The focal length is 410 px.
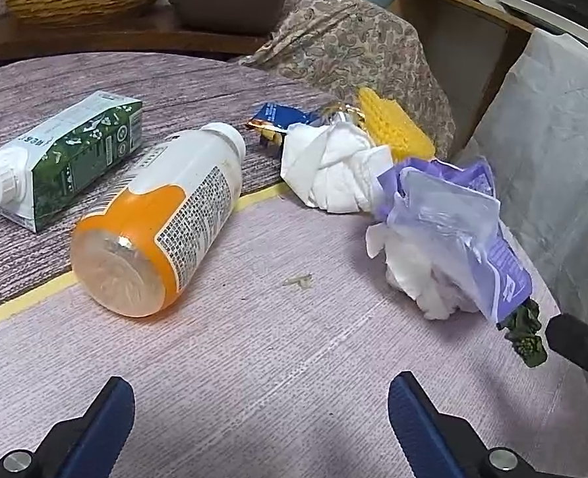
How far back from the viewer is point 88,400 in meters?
0.15

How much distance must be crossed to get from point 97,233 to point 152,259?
0.088 feet

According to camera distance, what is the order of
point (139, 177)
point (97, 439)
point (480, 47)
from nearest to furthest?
1. point (97, 439)
2. point (139, 177)
3. point (480, 47)

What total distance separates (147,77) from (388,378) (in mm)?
417

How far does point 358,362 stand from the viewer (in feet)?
0.66

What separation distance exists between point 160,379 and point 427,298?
0.508 ft

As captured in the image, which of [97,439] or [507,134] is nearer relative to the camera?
[97,439]

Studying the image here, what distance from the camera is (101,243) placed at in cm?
15.6

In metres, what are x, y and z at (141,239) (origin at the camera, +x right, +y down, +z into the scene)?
(-0.062, -0.001, 0.157)

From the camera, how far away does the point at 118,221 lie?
0.16m

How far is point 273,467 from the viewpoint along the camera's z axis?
0.15 metres

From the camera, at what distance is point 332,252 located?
10.40 inches

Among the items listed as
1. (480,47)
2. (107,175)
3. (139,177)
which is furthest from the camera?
(480,47)

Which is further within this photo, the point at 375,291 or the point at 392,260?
the point at 375,291

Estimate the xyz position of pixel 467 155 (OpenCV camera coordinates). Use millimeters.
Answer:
(387, -189, 831)

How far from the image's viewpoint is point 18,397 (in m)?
0.14

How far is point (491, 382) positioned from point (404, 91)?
798 millimetres

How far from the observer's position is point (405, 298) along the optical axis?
24.7 centimetres

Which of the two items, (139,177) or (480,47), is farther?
(480,47)

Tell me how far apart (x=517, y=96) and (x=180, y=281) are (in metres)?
0.78

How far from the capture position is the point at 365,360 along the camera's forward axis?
0.20m

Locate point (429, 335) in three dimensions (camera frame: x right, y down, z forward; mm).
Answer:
(82, 57, 228)

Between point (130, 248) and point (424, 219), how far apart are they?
0.14 meters
